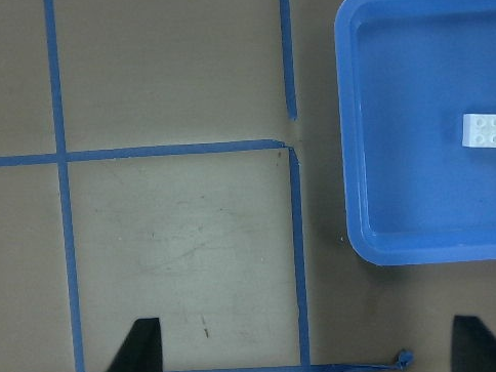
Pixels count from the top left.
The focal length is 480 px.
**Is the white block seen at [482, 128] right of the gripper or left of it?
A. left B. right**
B. right

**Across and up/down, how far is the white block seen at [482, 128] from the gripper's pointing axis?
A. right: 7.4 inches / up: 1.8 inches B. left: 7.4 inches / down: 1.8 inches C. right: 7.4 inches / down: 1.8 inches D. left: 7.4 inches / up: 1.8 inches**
A. right: 7.4 inches / up: 1.8 inches

